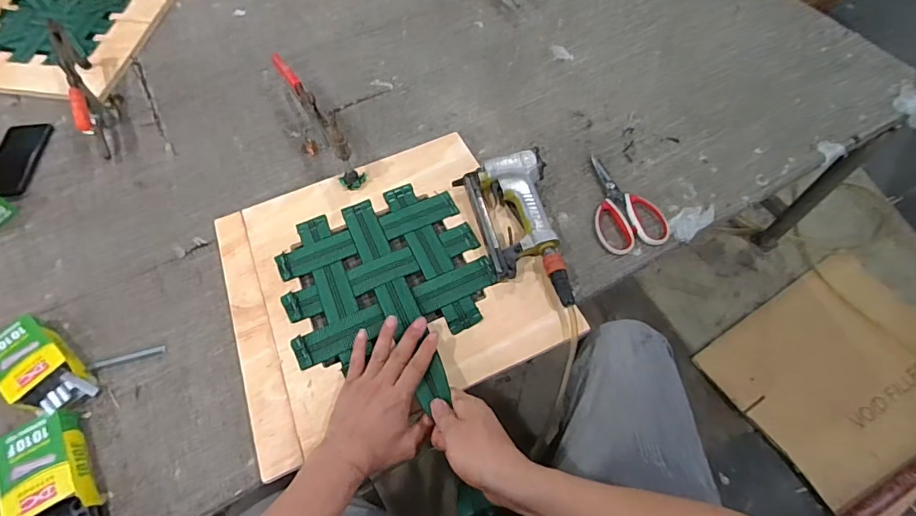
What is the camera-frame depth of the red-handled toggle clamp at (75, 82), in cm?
83.3
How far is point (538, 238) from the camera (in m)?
0.653
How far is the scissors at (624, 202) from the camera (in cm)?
72.7
